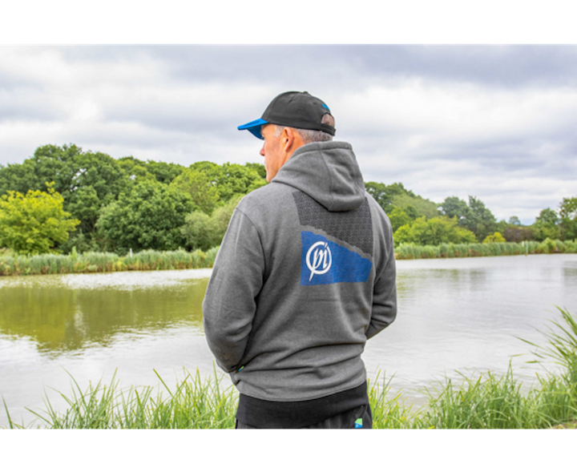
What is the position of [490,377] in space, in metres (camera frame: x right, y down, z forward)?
(1.22, 0.86, 2.81)

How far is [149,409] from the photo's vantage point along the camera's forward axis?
2.72 meters

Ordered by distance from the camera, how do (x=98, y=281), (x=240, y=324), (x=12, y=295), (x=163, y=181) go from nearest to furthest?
(x=240, y=324)
(x=12, y=295)
(x=98, y=281)
(x=163, y=181)

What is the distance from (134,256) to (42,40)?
15.1 metres

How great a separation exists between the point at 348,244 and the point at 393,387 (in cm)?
317

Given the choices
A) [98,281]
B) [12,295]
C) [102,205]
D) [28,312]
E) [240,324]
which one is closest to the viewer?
[240,324]

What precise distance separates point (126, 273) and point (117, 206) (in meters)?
14.1

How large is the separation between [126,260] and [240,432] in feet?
52.1

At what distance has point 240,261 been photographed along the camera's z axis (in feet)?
3.66

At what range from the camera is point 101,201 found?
104 feet

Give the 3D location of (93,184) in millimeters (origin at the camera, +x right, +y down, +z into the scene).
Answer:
(-13521, -3554, 32219)

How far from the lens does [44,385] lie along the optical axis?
165 inches

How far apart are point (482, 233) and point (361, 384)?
3959 cm

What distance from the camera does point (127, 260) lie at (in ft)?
52.8

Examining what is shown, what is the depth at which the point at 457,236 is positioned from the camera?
32.3 meters

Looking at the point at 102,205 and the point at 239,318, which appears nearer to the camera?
the point at 239,318

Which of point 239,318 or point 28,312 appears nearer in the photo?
point 239,318

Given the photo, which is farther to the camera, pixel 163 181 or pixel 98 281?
pixel 163 181

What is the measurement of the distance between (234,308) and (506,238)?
37.6m

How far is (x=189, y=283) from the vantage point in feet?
38.7

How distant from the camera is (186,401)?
8.22 feet

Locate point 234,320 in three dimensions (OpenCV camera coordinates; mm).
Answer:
(-133, 208, 1141)

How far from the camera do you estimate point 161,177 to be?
121ft
